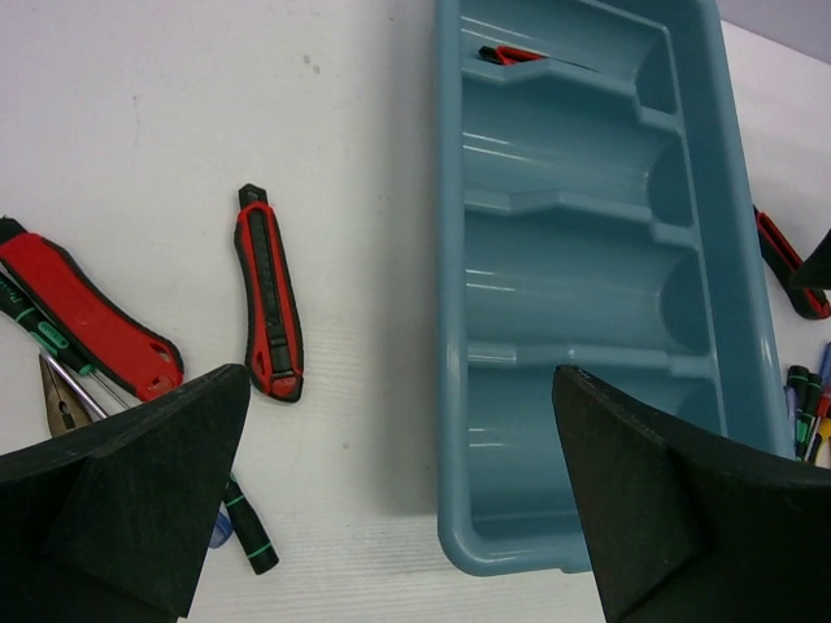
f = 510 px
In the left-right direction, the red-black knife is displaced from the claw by 3.8 inches to the left.
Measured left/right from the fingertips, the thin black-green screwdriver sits 4.0 inches to the left.
